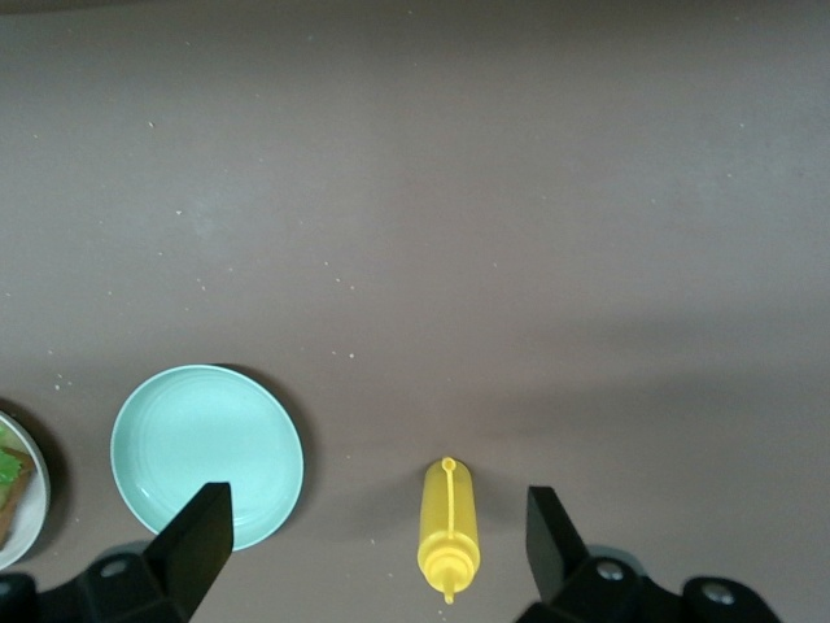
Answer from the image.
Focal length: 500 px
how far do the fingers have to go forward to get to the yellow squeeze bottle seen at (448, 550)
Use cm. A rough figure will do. about 20 centimeters
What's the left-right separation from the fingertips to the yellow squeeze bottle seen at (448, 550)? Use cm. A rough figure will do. right: 4 centimeters
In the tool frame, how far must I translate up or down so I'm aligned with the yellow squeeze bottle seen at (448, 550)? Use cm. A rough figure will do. down: 14 centimeters
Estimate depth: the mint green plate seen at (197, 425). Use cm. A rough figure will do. about 52 centimeters
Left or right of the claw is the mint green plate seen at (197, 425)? left
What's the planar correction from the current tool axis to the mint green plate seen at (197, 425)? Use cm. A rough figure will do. left: 22 centimeters, down: 10 centimeters
